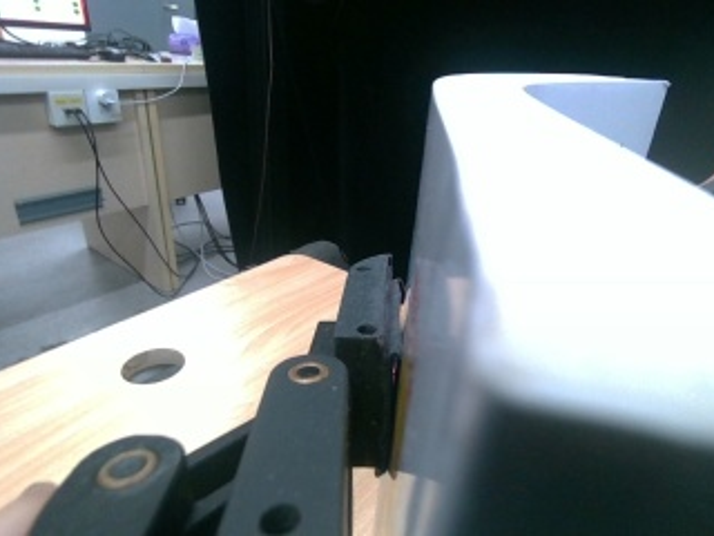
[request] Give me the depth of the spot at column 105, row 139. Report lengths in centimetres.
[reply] 142.1 cm.
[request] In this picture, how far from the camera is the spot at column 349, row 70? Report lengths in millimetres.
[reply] 1452 mm.
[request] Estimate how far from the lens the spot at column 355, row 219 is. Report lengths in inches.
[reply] 65.2 in.
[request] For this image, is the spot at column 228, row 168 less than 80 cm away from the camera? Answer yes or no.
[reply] No.
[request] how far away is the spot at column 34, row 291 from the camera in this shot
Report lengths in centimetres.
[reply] 172.0 cm.
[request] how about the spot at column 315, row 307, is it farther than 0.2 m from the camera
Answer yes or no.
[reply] Yes.
